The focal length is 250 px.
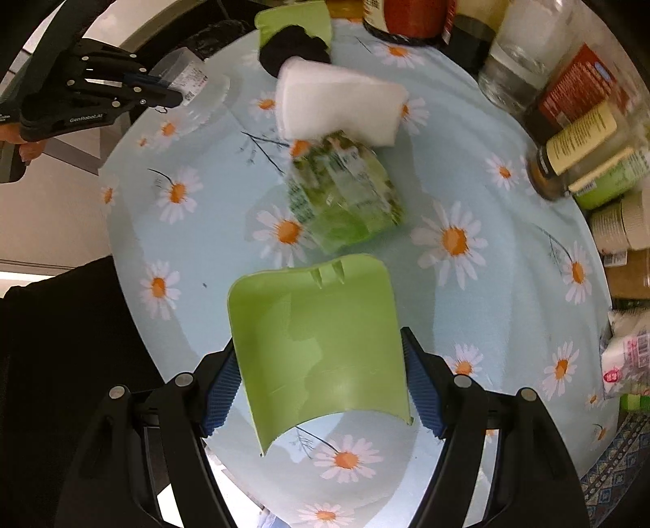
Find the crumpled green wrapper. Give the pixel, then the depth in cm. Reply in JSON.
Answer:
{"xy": [345, 199], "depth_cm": 16.7}

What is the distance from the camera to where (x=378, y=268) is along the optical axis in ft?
0.323

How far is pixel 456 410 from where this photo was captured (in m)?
0.061

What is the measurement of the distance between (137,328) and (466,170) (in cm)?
35.9

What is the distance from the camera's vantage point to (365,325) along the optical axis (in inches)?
3.95

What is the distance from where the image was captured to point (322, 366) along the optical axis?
108 mm

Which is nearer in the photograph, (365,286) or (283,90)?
(365,286)

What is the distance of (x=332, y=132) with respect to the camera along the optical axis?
0.160 metres

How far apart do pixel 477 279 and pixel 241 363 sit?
174 mm

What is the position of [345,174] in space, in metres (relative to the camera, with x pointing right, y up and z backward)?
(0.016, 0.067, -0.167)

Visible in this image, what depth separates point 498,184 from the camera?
0.169 metres

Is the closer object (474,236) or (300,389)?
(300,389)

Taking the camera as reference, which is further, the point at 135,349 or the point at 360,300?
the point at 135,349

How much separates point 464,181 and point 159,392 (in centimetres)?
23.5

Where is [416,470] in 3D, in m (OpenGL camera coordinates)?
(0.085, -0.182, -0.158)

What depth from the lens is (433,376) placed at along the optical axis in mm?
77

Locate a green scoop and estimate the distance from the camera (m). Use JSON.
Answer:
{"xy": [317, 345], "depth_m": 0.105}

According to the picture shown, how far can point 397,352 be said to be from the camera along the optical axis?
0.096m

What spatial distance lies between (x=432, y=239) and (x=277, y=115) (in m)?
0.151
